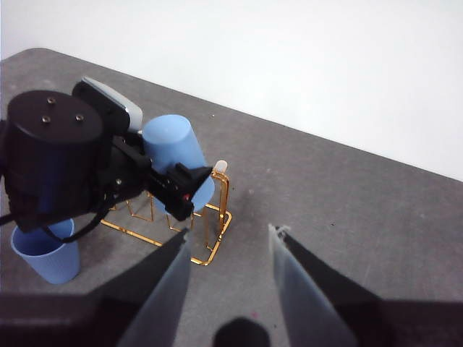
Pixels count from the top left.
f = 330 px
(1) How far sideways must you move the gripper to be aligned with the held cup seen at [174, 155], in centimeters?
Solution: 6.2 centimeters to the left
(2) After going 40 centimeters forward, am I still short of the held cup seen at [174, 155]?
Solution: no
(3) Must the jaws be moved left so they line up with the rack seen at [221, 210]?
Solution: yes
(4) How far forward must the end effector still travel before its fingertips come level with the rack seen at [221, 210], in centimeters?
Solution: 37.2 centimeters
